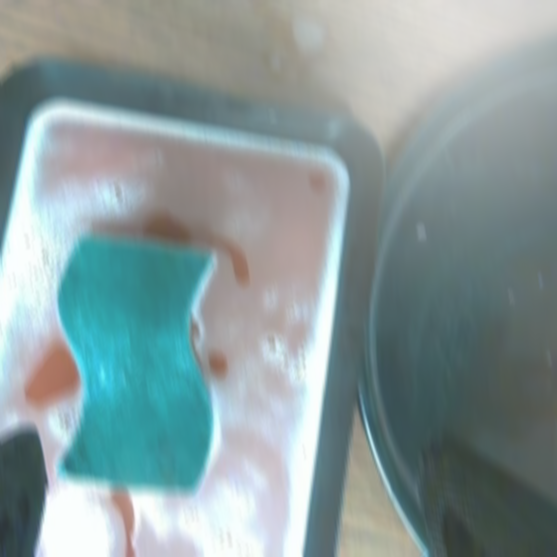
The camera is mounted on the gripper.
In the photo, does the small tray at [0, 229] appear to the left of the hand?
yes
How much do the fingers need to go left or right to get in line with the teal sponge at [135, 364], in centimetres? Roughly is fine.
left: 4
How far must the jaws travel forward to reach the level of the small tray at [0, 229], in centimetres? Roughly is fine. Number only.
16
